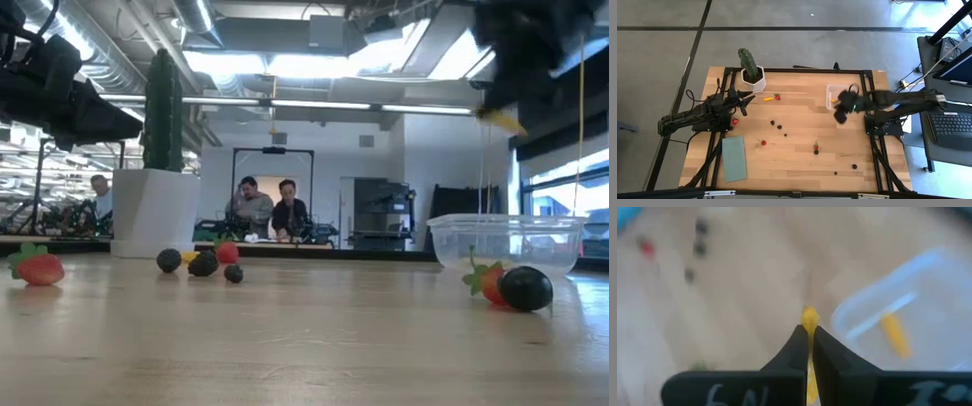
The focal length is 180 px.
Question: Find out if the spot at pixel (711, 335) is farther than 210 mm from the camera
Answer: Yes

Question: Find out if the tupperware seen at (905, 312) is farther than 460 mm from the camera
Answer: No

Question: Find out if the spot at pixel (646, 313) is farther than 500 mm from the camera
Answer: No

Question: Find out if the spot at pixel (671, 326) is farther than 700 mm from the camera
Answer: No

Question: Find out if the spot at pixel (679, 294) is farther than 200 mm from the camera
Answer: Yes

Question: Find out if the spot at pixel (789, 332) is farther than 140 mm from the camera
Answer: Yes

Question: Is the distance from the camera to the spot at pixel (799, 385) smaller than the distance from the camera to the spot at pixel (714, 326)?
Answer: Yes

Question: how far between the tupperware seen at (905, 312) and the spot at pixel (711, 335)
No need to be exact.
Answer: It's about 324 mm.

